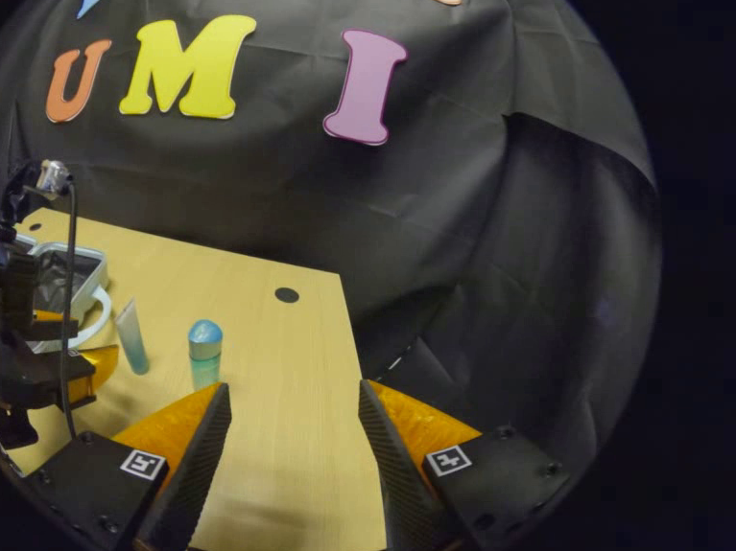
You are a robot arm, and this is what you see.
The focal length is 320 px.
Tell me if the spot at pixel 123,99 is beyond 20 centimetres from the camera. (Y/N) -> Y
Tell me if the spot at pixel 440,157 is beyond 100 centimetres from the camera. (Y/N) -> N
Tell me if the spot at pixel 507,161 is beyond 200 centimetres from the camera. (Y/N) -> N
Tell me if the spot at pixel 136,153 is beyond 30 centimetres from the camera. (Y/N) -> Y
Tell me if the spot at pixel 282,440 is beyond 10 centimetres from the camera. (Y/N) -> Y
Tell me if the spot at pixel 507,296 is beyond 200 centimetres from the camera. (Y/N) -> N
